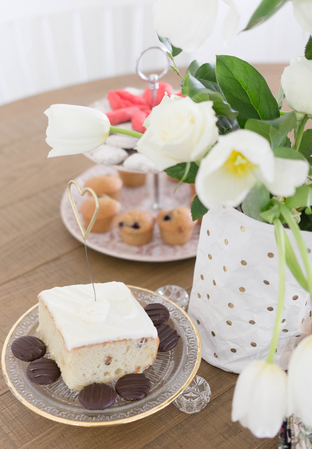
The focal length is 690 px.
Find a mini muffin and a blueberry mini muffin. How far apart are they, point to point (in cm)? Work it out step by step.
Mini muffin: at (175, 225), depth ≈ 76.1 cm
Blueberry mini muffin: at (103, 213), depth ≈ 78.3 cm
Difference across the image ≈ 8.3 cm
Depth difference = 78.3 - 76.1 = 2.2 cm
Distance = √(difference across the image² + depth difference²) = √(8.3² + 2.2²) = 8.6 cm
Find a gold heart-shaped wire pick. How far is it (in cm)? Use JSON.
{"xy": [75, 208], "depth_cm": 55.0}
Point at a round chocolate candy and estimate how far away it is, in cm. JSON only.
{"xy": [97, 396], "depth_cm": 53.2}
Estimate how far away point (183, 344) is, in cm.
58.1
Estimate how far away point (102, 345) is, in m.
0.542
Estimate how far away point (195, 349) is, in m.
0.573
